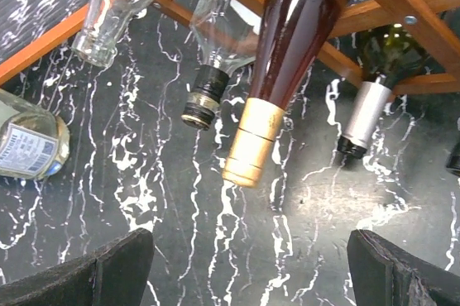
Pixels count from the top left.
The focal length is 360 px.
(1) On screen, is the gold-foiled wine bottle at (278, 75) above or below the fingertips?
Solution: above
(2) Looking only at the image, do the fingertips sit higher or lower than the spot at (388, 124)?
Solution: lower
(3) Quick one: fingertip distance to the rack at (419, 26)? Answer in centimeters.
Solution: 19.2 cm
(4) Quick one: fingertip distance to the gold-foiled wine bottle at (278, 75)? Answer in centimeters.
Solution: 14.5 cm
